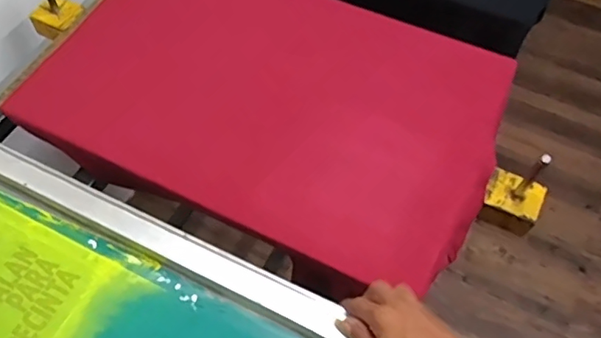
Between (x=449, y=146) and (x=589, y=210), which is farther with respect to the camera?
(x=589, y=210)

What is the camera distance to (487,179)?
71.1 centimetres

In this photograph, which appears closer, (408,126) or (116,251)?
(116,251)

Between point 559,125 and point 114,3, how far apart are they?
1519 millimetres

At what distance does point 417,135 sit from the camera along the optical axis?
725 mm

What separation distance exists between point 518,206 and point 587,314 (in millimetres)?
1022

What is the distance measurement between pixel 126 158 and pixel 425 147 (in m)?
0.383

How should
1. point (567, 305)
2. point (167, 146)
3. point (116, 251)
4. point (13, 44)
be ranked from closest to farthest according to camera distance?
1. point (116, 251)
2. point (167, 146)
3. point (13, 44)
4. point (567, 305)

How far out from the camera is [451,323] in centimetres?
147.9

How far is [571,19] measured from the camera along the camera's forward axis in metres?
2.170

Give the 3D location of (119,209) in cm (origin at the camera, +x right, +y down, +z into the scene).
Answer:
(-20.8, 4.7, 60.1)

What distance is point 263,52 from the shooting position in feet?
2.521

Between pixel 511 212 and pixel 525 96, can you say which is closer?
pixel 511 212

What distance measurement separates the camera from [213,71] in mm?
765

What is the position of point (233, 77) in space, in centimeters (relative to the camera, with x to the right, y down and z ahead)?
(-9.4, -12.6, 75.1)

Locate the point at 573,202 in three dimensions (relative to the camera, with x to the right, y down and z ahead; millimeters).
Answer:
(800, 104, 1704)

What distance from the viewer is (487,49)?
817mm

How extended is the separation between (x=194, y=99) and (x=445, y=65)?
14.11 inches

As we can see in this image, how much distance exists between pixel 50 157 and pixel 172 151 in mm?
192

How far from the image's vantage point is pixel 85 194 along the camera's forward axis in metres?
0.609

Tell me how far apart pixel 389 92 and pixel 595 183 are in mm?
1262

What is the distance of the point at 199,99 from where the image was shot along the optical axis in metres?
0.734

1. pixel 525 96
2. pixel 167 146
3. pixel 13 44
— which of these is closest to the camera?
pixel 167 146
